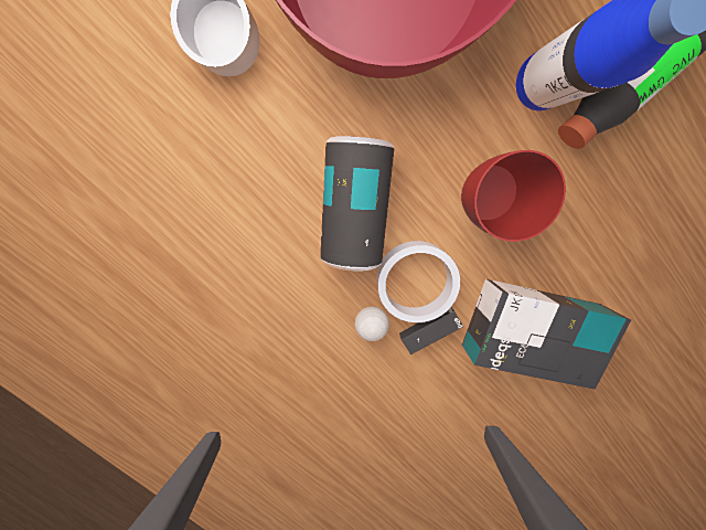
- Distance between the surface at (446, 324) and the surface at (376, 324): 0.09 meters
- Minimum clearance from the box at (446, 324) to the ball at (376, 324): 0.02 meters
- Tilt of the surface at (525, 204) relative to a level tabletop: 77 deg
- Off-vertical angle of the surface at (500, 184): 90 deg
